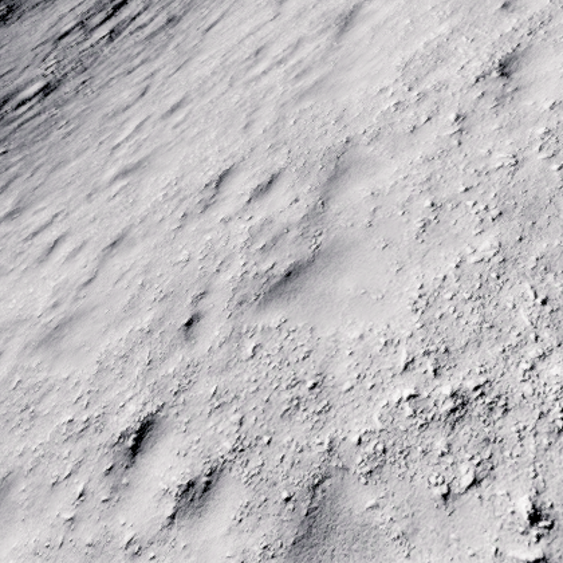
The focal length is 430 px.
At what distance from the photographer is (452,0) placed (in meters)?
6.85

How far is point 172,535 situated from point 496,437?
2768 mm

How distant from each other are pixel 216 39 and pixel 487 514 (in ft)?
40.1

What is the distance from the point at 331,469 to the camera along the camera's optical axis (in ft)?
11.0

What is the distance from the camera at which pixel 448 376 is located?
3.37 meters

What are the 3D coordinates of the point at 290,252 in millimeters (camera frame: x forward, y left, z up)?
(5203, -95, 329)

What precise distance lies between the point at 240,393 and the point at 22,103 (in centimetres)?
1776

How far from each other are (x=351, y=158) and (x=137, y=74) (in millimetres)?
10427

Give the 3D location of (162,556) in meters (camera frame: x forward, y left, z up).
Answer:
(3.50, 1.02, -2.37)

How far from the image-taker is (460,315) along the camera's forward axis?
364 cm

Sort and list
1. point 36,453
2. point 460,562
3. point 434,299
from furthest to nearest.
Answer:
point 36,453
point 434,299
point 460,562

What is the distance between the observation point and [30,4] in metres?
23.6

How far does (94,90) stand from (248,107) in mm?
8878

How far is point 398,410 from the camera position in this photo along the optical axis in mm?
3393

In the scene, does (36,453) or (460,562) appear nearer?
(460,562)

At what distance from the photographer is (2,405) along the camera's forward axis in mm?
6011

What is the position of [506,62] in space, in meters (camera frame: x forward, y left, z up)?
(5.32, -2.63, 2.55)

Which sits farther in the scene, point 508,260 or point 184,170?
point 184,170

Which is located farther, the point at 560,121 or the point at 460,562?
the point at 560,121

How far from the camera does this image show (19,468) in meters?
4.99

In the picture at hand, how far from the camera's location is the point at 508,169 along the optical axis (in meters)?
4.34

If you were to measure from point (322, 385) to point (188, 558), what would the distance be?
1833 mm

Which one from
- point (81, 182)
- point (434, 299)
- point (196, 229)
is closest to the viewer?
point (434, 299)
